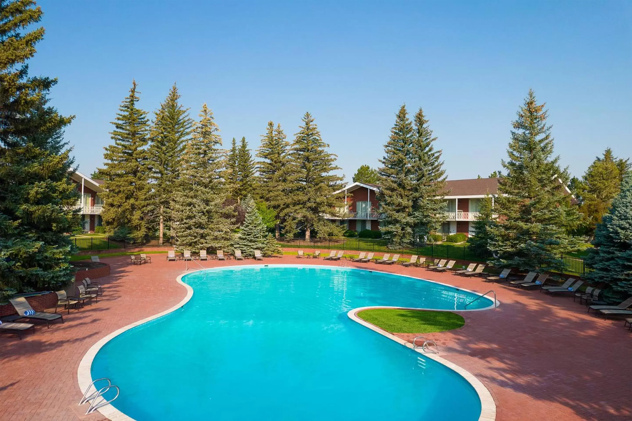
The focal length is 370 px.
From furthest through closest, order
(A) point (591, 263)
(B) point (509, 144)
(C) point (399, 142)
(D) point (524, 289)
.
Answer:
1. (C) point (399, 142)
2. (B) point (509, 144)
3. (D) point (524, 289)
4. (A) point (591, 263)

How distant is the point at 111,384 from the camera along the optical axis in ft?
28.8

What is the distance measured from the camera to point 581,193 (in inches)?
1709

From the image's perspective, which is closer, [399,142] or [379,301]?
[379,301]

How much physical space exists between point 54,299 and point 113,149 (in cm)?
2390

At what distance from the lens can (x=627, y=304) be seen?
14062mm

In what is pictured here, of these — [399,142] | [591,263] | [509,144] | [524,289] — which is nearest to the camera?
[591,263]

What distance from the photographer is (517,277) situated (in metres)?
22.0

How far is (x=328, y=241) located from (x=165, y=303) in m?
26.1

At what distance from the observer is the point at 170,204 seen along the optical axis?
3381 cm

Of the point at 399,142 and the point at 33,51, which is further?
the point at 399,142

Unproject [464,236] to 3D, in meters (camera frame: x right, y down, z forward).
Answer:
(16.44, 2.84, 40.81)

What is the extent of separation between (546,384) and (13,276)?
1655cm

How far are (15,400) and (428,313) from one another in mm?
12999

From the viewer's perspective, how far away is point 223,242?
31.3 metres

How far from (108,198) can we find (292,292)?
23.6 meters

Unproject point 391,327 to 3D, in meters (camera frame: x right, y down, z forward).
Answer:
(2.65, 4.13, 12.97)

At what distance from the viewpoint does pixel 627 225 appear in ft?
50.0

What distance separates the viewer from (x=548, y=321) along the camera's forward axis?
13586 mm

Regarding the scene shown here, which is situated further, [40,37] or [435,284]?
[435,284]

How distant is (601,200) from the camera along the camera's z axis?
137 ft

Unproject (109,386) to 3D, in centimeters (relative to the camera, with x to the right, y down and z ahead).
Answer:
(-411, 350, 733)

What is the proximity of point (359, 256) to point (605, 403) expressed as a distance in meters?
23.1
